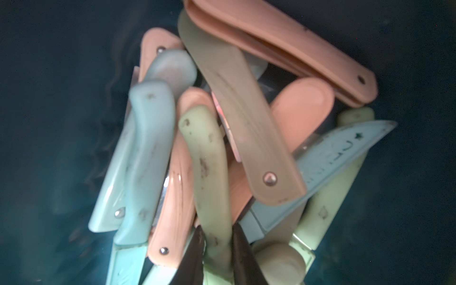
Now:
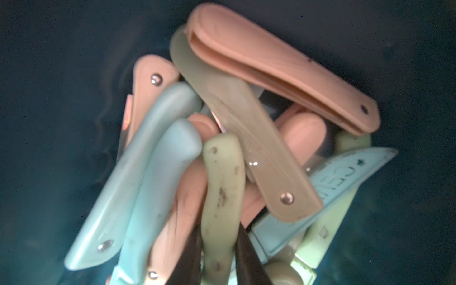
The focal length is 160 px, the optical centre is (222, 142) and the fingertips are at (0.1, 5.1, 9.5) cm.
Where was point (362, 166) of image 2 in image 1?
[360, 140]
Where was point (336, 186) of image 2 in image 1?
[333, 160]
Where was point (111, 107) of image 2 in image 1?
[119, 78]
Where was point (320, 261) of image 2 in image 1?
[318, 243]
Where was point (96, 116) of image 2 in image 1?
[105, 85]
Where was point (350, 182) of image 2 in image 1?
[347, 156]
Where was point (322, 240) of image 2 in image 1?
[321, 221]
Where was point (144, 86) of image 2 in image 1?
[149, 58]
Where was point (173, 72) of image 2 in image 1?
[178, 45]
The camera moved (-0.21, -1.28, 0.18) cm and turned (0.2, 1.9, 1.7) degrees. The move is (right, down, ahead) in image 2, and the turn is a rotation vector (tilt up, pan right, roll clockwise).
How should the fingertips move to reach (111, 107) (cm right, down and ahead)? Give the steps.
Same point in image 1: (119, 78)
Lens distortion: small, but non-square pixels can throw off triangulation
Depth by eye ≈ 8.5 cm
Right of the camera ≈ -5.9 cm
Down from the camera ≈ -1.7 cm
From the fingertips = (right, down, depth) - fingertips = (-5.9, -1.7, 8.5) - (0.1, 5.1, 9.5) = (-6.0, -6.8, -1.0) cm
Is that point where the fingertips would close? no
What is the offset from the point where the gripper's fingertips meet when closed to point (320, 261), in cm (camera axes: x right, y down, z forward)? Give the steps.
Same point in image 1: (318, 243)
Lens distortion: small
Without the rotation = (318, 243) rotated by (-0.2, -1.9, -1.7) degrees = (314, 239)
Shift in y = 239 - 261 = -22 px
Pixels from centre = 239 - 142 = 97 px
Depth = (focal length * move down - pixels from centre * move ahead) / shift = (160 * (-1.28) - 97 * 0.18) / (-22) = (-204.8 - 17.46) / (-22) = -222.26 / (-22) = 10.1 cm
Right of the camera ≈ 6.2 cm
Down from the camera ≈ 7.0 cm
From the fingertips = (right, down, depth) - fingertips = (6.2, 7.0, 10.1) - (0.1, 5.1, 9.5) = (6.1, 1.9, 0.6) cm
Is that point where the fingertips would close? no
